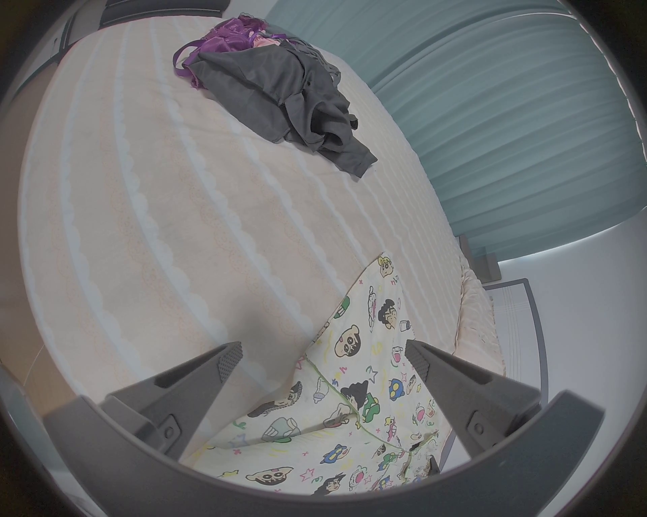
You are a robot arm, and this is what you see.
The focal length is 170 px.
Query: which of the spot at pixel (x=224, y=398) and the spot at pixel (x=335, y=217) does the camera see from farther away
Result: The spot at pixel (x=335, y=217)
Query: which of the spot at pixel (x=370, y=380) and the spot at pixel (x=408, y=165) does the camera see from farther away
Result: The spot at pixel (x=408, y=165)
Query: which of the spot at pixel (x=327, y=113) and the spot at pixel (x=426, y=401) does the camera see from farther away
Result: The spot at pixel (x=426, y=401)
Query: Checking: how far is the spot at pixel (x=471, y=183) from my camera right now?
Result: About 98.3cm
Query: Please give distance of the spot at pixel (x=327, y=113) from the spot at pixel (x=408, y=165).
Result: About 63.6cm
